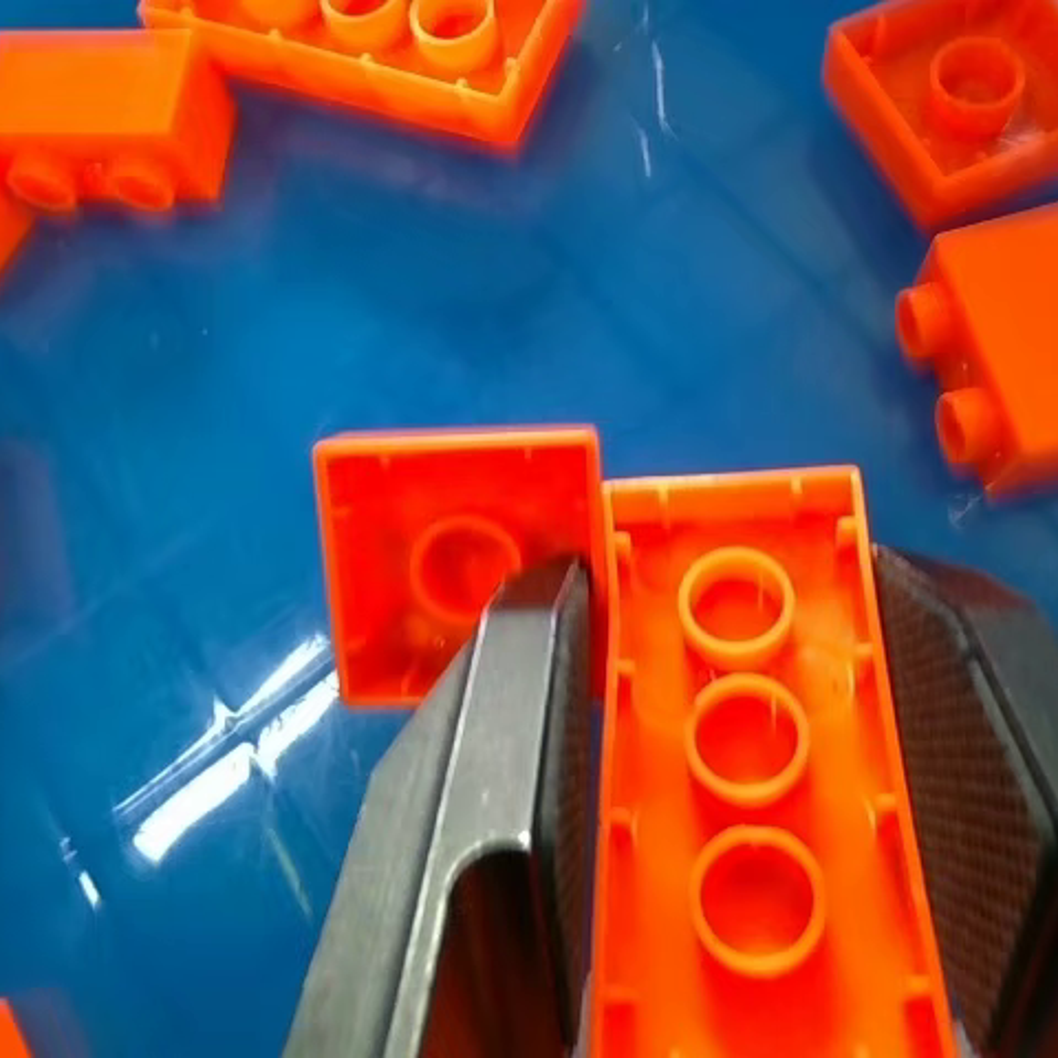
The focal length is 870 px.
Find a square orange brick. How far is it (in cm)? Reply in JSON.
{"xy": [426, 554], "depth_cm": 10.5}
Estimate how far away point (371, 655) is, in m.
0.106
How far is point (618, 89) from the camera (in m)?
0.144
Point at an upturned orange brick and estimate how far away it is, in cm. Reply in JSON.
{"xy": [754, 794], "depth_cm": 8.5}
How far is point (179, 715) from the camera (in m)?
0.121
